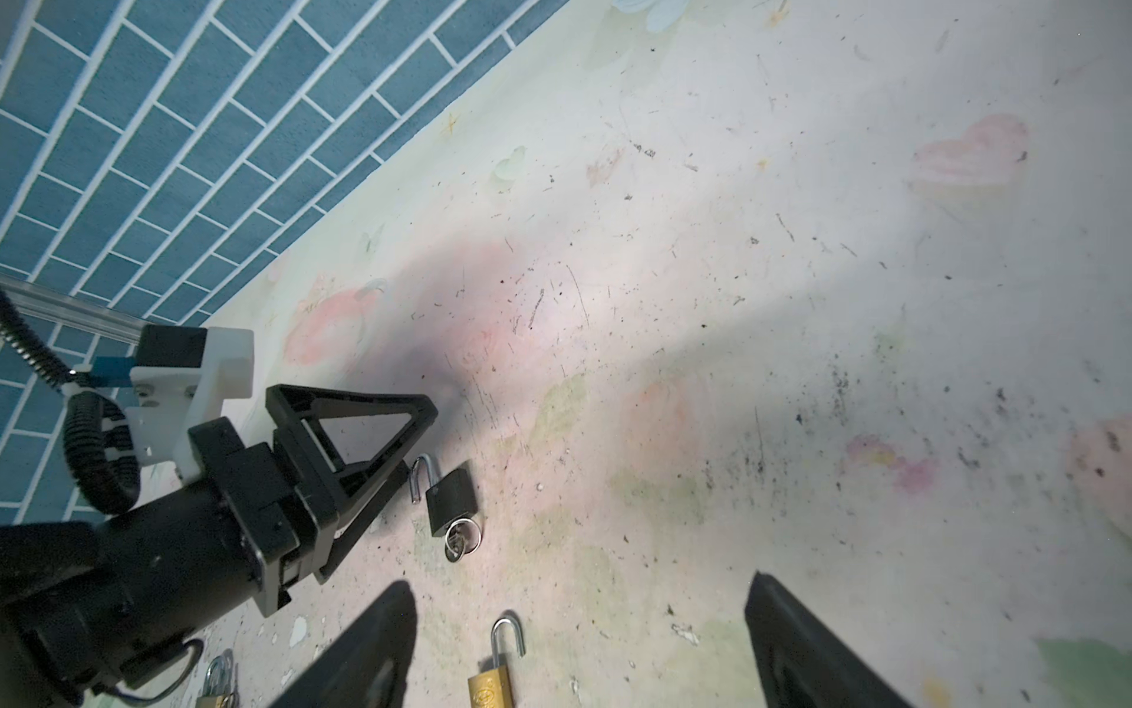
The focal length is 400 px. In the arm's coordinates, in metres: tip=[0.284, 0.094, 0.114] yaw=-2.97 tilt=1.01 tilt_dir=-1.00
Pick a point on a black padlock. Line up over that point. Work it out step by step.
Black padlock: at (450, 495)
Spot straight below the gripper: (696, 582)
Gap right in the picture: about -0.144 m
Gap up in the picture: about 0.044 m
Picture right, in the arm's axes = (cos(yaw), sin(yaw)) = (cos(-2.97), sin(-2.97)) = (-0.985, -0.171)
Picture up, in the arm's axes = (-sin(yaw), cos(yaw)) = (0.171, -0.985)
Move = gap right * picture right + gap up * picture up = -0.144 * (-0.985, -0.171) + 0.044 * (0.171, -0.985) = (0.149, -0.019) m
Target = tip + move = (0.284, 0.094) + (0.149, -0.019) = (0.433, 0.075) m
Length of the move = sqrt(0.149^2 + (-0.019)^2) = 0.150 m
Lined up before moving (within 0.02 m)? 0.150 >= 0.02, so no
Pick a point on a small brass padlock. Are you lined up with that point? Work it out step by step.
Small brass padlock: at (489, 687)
Spot straight below the gripper: (696, 582)
Gap right in the picture: about -0.107 m
Gap up in the picture: about -0.044 m
Picture right, in the arm's axes = (cos(yaw), sin(yaw)) = (cos(-2.97), sin(-2.97)) = (-0.985, -0.171)
Picture up, in the arm's axes = (-sin(yaw), cos(yaw)) = (0.171, -0.985)
Move = gap right * picture right + gap up * picture up = -0.107 * (-0.985, -0.171) + (-0.044) * (0.171, -0.985) = (0.098, 0.062) m
Target = tip + move = (0.284, 0.094) + (0.098, 0.062) = (0.382, 0.156) m
Length of the move = sqrt(0.098^2 + 0.062^2) = 0.116 m
Lined up (within 0.02 m)? 0.116 >= 0.02, so no
